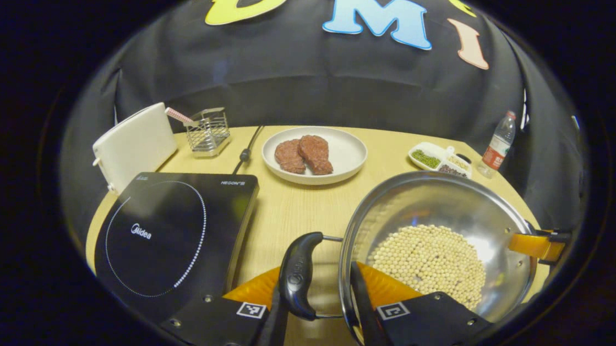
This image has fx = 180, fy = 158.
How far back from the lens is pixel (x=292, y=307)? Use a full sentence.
Relative to the camera, pixel (x=292, y=307) sits at a depth of 7.4 centimeters.

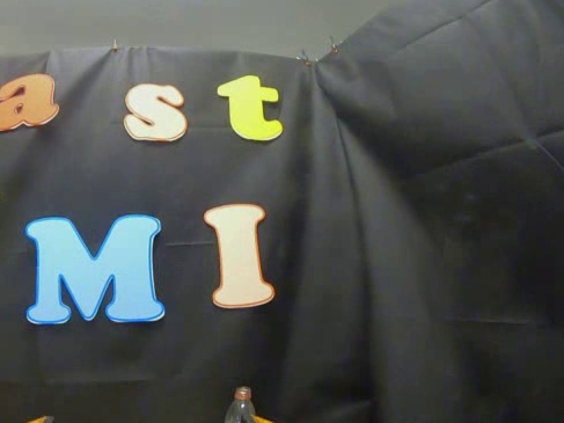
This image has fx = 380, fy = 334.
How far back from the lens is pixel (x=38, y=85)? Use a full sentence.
Relative to the camera, pixel (x=38, y=85) sits at a depth of 95.8 centimeters.

